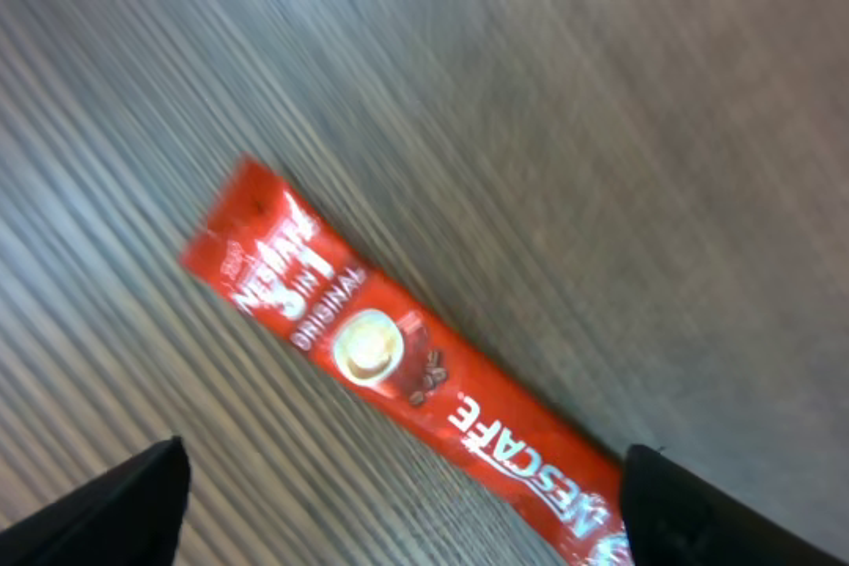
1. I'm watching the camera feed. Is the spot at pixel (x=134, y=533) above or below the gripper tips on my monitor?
Below
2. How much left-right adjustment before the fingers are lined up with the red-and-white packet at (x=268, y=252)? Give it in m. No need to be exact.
Left by 0.03 m
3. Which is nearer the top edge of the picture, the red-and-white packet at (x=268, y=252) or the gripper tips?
The red-and-white packet at (x=268, y=252)
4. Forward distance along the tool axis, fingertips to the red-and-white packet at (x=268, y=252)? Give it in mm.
45 mm
